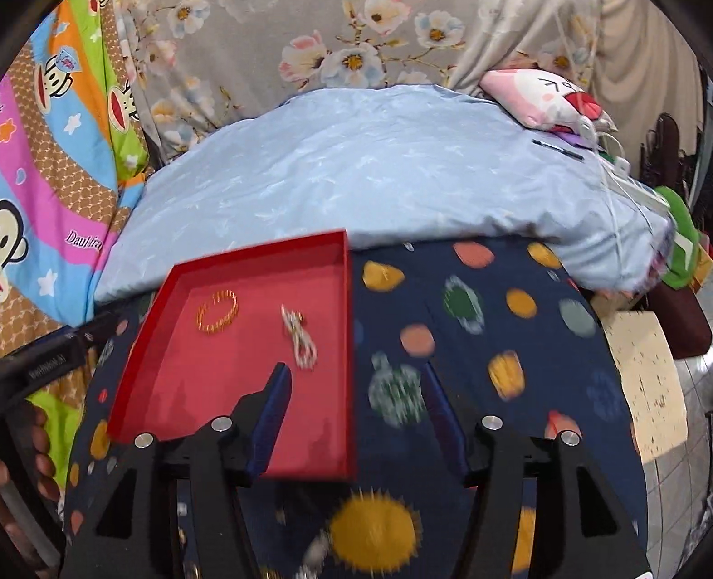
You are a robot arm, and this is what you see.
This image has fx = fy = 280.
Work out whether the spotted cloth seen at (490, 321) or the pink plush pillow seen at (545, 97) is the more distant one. the pink plush pillow
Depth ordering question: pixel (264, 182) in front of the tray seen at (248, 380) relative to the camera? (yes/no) no
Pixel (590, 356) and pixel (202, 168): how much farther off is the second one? 431 millimeters
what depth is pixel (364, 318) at 275 millimeters
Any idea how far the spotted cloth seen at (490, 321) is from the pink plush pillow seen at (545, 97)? 756 millimeters
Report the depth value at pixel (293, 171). 473 millimeters
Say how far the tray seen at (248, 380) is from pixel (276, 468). 92 millimeters
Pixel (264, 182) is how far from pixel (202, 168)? 327 millimeters
